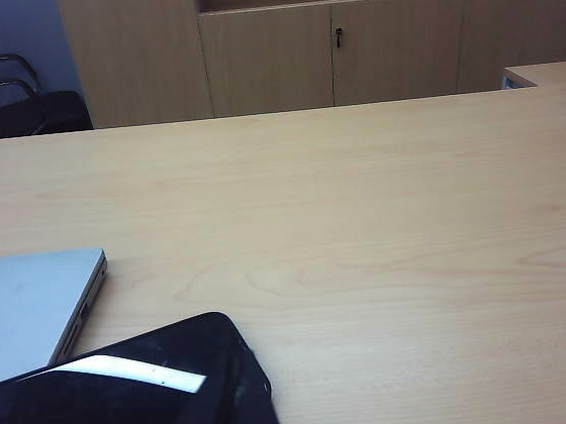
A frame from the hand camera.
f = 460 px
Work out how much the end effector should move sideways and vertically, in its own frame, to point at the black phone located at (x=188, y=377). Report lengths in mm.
48 mm to the left, 152 mm down.

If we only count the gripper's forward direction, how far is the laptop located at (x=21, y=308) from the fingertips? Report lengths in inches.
6.7 in.

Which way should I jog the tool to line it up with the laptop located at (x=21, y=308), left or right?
Left.

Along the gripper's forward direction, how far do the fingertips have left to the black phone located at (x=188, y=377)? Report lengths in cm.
11.0 cm.

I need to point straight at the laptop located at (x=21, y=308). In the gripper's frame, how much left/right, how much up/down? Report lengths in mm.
179 mm to the left, 160 mm down.

